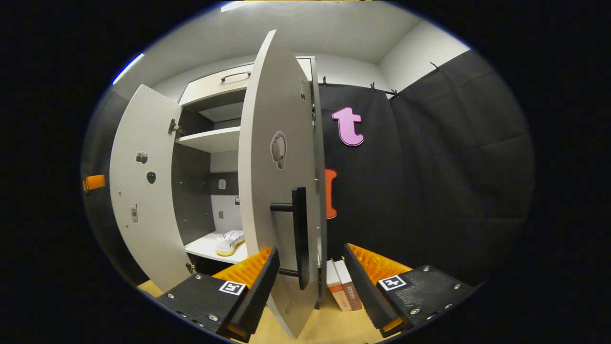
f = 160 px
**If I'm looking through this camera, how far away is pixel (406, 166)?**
That's 75.3 cm.

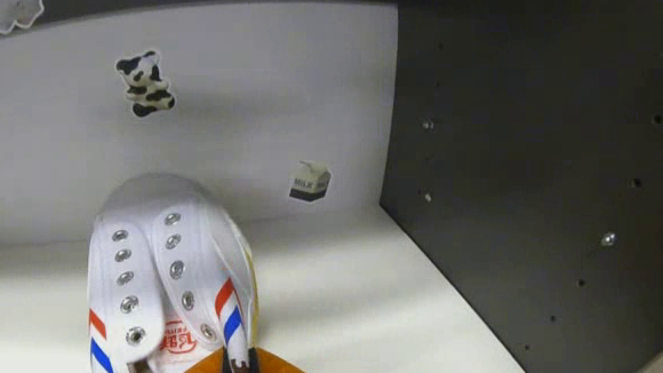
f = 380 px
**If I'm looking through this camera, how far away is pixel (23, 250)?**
That's 23.2 cm.

